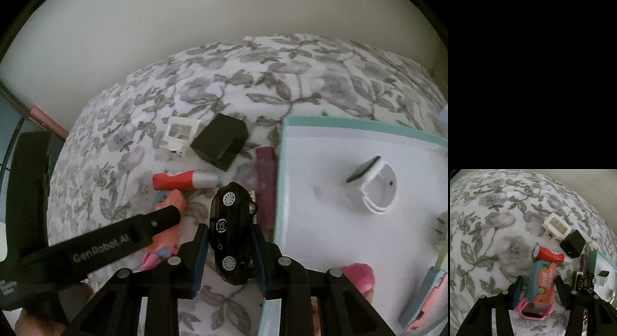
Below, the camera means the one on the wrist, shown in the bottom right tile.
Q: Please determine how far apart the tray wall at pixel (592, 264) and the orange toy at pixel (543, 282) are.
a: 137 mm
b: 70 mm
A: a: 137 mm
Q: Quick one: depth of the orange toy at pixel (543, 282)?
a: 108 mm
b: 58 mm
A: a: 108 mm
Q: please estimate depth for the tray wall at pixel (592, 264)
a: 426 mm
b: 151 mm
c: 90 mm
d: 254 mm
A: b: 151 mm
Q: Quick one: depth of the spot at (552, 205)?
a: 534 mm
b: 104 mm
c: 310 mm
d: 180 mm
A: d: 180 mm
